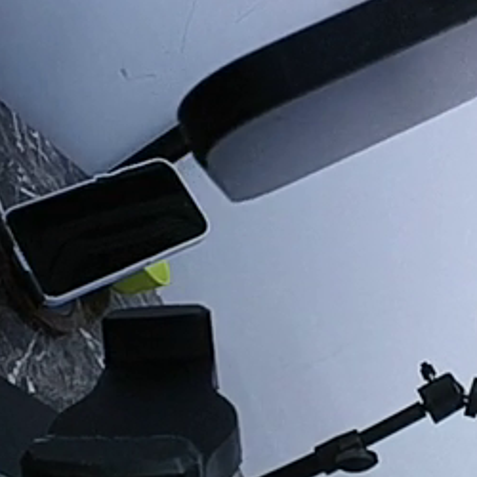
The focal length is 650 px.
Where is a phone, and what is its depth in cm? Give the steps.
Location: (92, 233)
Endpoints: (87, 181), (127, 275)
Size in pixels = sqrt((127 - 87)^2 + (275 - 181)^2) = 102 px
Physical size ≈ 7.6 cm
Distance from the camera = focal length * physical size / size in pixels = 650 * 7.6 / 102 = 48.4 cm
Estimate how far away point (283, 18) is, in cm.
82.3
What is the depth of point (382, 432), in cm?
40.4
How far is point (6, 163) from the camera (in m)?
0.578
